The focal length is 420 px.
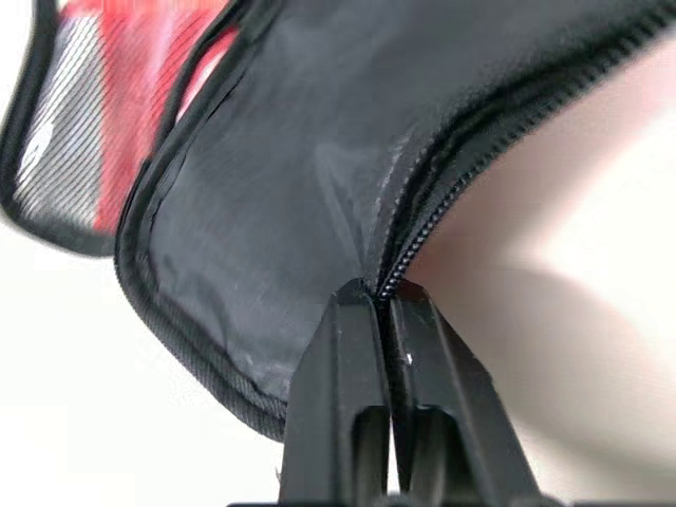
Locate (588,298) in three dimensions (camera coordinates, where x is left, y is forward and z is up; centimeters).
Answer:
(-5.7, 9.2, -1.0)

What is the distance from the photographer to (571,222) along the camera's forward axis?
93 mm

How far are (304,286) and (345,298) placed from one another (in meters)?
0.04

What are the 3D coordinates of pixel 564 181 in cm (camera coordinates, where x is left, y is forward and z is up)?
(-5.2, 9.3, 1.6)

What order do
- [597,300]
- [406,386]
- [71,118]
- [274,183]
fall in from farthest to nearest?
[71,118] > [274,183] > [597,300] > [406,386]

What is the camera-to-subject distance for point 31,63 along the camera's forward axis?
203 mm

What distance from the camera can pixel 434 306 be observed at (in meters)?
0.08

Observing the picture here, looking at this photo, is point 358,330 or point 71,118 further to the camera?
point 71,118

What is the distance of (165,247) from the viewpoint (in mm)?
168

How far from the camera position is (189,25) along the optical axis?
17.4 centimetres

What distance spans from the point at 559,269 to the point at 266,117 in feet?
0.37

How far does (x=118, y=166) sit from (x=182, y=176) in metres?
0.04

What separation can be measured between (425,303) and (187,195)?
12.0 cm

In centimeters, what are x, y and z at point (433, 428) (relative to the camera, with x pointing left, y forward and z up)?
(-1.5, 6.2, -2.6)

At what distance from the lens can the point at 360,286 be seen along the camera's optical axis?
0.271 feet

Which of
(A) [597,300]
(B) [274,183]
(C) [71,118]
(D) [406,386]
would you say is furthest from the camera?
(C) [71,118]

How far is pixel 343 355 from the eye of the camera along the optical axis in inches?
2.65

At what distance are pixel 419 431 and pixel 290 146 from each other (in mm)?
106

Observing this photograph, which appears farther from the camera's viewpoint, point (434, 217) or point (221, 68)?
point (221, 68)

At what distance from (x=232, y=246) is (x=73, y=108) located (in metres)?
0.13

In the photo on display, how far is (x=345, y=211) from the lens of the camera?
0.12 meters

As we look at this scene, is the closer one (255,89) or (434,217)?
(434,217)

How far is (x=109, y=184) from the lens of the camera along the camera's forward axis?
0.634ft
